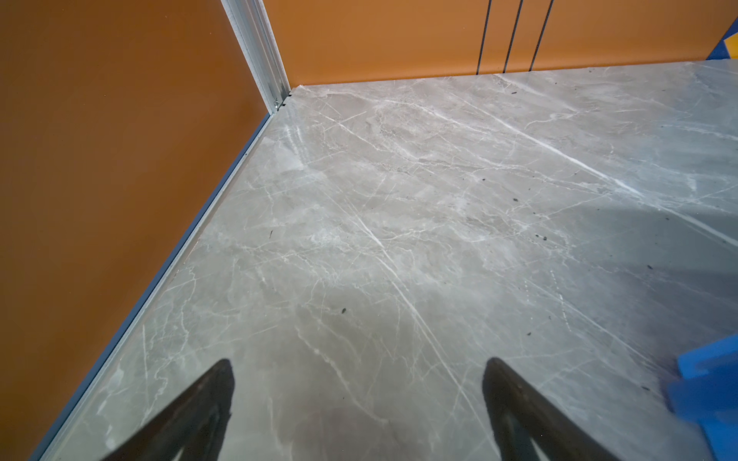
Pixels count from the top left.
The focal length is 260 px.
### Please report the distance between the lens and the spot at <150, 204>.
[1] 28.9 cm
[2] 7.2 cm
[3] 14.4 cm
1

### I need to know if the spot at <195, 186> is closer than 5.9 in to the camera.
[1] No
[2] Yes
1

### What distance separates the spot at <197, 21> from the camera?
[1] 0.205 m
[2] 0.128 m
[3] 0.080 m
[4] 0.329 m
4

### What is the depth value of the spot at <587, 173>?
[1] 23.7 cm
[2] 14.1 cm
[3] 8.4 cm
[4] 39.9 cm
1

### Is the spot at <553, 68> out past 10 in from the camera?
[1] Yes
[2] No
1

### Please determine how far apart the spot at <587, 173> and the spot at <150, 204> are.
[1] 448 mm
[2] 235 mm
1

